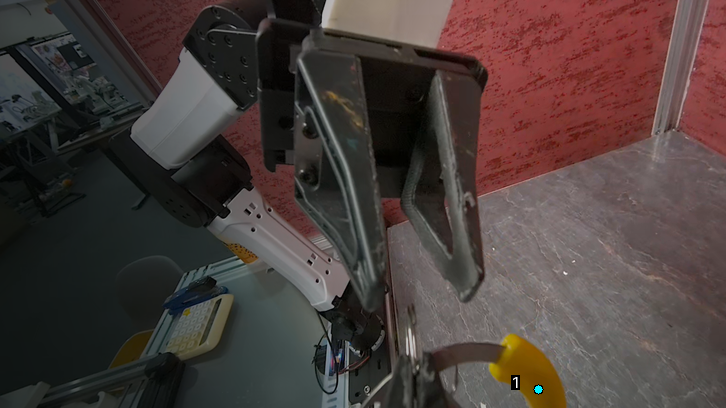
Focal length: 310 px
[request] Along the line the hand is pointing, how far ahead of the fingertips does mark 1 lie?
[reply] Around 0.7 inches forward.
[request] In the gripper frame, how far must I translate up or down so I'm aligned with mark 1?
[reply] Move 1.4 inches down.
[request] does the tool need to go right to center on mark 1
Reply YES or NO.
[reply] YES
